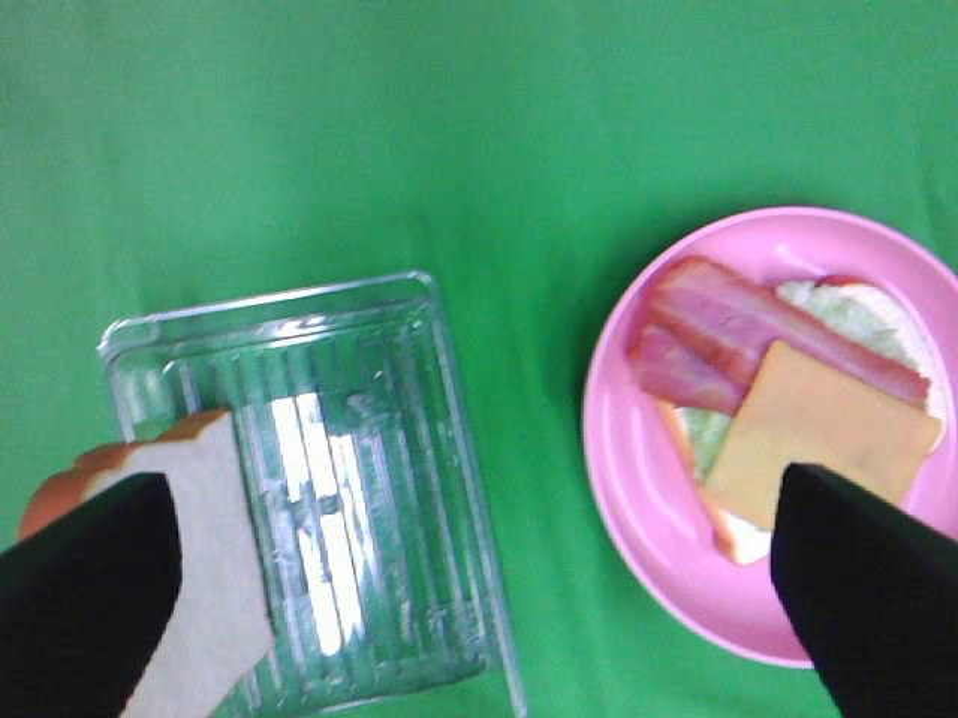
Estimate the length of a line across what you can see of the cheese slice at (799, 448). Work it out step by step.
Actual span ≈ 8.5 cm
Opposite edges: (735, 416), (899, 498)
Span in pixels = √((899 - 735)² + (498 - 416)²) = 183 px
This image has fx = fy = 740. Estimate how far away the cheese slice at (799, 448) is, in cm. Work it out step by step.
Distance from the camera = focal length × actual span / span in pixels = 740 × 8.5 / 183 = 34.4 cm
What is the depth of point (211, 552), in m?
0.29
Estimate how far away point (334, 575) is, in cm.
34.0
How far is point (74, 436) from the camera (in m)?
0.33
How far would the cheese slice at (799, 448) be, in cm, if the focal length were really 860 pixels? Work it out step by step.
Distance from the camera = focal length × actual span / span in pixels = 860 × 8.5 / 183 = 39.9 cm
